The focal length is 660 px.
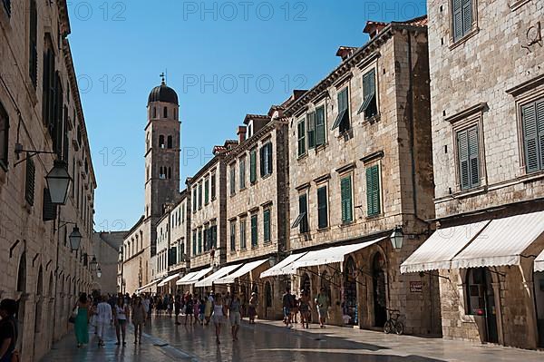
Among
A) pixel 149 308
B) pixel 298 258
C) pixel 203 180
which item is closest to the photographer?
pixel 298 258

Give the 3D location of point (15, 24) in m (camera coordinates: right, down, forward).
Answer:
(-3.99, -2.43, 10.23)

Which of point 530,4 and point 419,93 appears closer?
point 530,4

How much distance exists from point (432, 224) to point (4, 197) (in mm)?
15421

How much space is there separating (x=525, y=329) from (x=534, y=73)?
6.07m

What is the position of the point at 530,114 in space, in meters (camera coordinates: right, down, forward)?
(6.09, -1.56, 15.43)

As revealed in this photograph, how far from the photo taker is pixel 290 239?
32094 millimetres

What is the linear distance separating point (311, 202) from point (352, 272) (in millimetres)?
4800

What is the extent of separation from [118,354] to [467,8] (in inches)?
536

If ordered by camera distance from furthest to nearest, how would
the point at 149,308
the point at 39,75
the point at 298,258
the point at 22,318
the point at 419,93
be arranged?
the point at 149,308
the point at 298,258
the point at 419,93
the point at 39,75
the point at 22,318

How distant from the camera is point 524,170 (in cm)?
1555

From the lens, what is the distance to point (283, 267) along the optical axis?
90.7 feet

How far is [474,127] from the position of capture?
17672 mm

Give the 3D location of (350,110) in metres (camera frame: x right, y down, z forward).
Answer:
(3.08, -2.78, 25.75)

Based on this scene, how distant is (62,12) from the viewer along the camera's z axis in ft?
62.4

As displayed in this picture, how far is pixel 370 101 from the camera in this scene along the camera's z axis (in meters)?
23.7

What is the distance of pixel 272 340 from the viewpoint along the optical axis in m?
20.9

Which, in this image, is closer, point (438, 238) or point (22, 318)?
point (22, 318)

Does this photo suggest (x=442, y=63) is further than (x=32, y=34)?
Yes

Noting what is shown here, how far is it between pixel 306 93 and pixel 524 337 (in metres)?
16.7

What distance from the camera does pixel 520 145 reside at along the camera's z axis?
51.6 feet

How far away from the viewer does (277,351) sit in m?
17.3

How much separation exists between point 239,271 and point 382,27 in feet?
50.8
